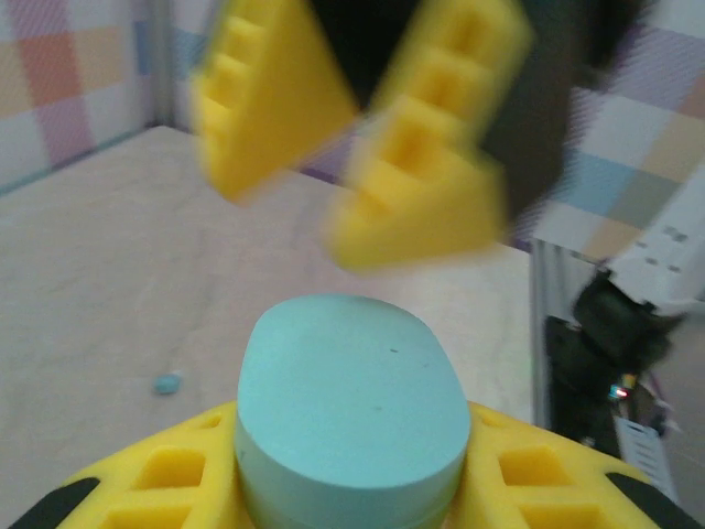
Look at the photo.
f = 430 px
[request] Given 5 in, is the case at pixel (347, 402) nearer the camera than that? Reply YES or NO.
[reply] YES
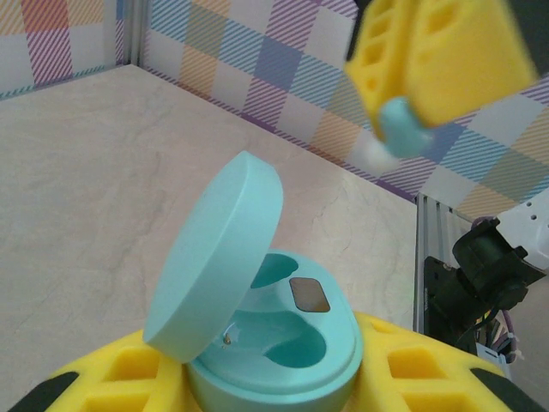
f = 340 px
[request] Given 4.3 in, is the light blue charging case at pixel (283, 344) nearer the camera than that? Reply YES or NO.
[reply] YES
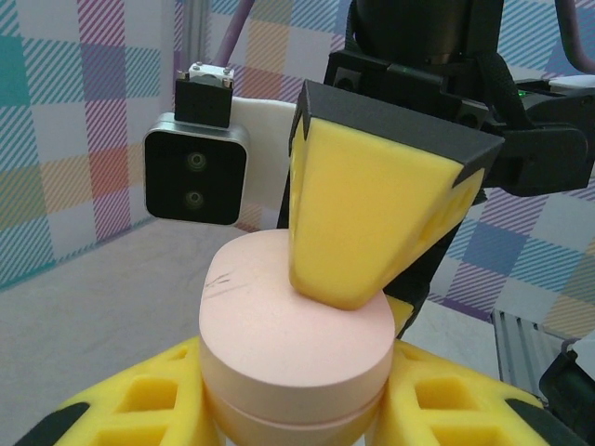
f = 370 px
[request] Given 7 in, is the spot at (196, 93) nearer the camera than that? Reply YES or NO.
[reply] YES
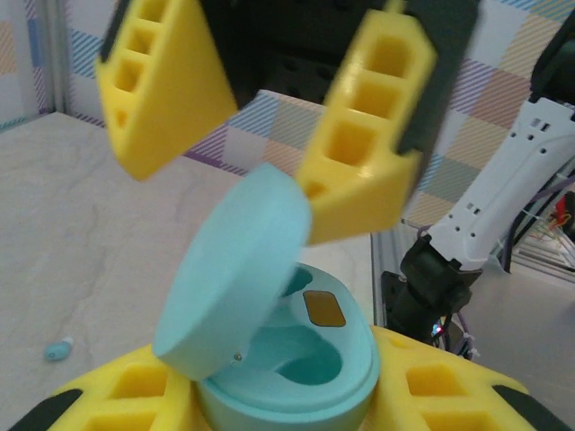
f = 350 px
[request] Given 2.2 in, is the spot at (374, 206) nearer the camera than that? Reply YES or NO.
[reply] NO
